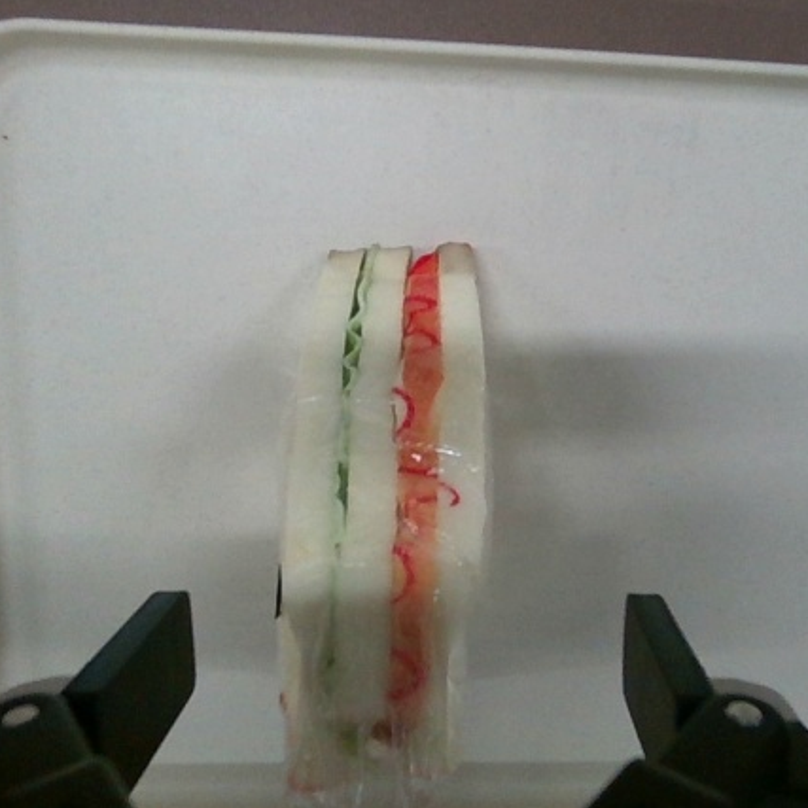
<question>How far to the side of the end effector does the tray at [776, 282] lie? Give it in centimetres. Round it.</question>
<answer>11 cm right</answer>
<question>Suppose you drive the end effector forward by 4 cm. Would you still come up short of the tray?</question>
<answer>yes</answer>
